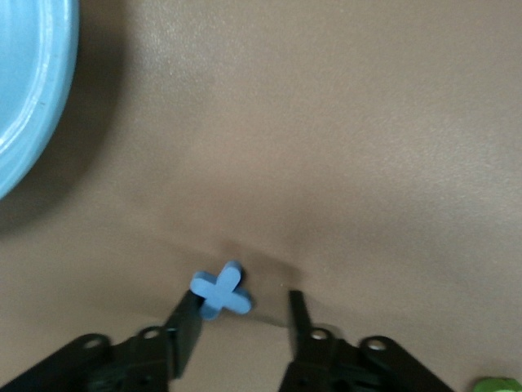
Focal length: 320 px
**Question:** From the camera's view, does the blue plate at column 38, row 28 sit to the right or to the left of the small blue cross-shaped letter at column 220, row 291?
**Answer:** Left

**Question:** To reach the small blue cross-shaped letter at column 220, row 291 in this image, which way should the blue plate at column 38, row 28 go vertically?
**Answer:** Down

